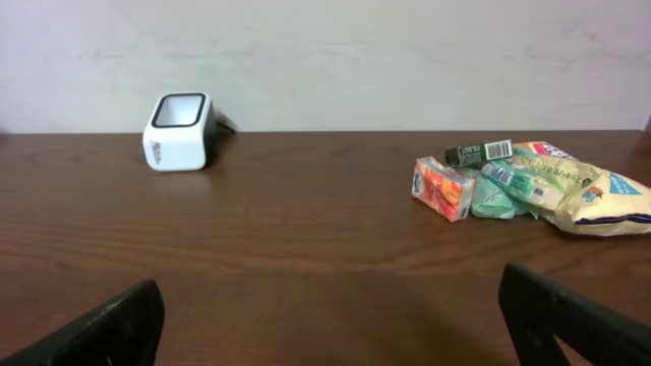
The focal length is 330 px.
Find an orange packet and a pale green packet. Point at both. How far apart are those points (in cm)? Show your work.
Orange packet: at (444, 190), depth ≈ 36.7 cm
Pale green packet: at (510, 193), depth ≈ 36.2 cm
Difference across the image ≈ 7.2 cm
Depth difference = 36.7 - 36.2 = 0.5 cm
Straight-line distance = √(difference across the image² + depth difference²) = √(7.2² + 0.5²) = 7.2 cm
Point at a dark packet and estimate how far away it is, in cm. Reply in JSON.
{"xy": [478, 153], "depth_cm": 39.2}
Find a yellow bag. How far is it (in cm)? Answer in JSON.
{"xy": [596, 198], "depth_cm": 30.7}
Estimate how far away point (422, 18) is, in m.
0.515
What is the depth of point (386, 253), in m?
0.341
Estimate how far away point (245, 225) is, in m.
0.387
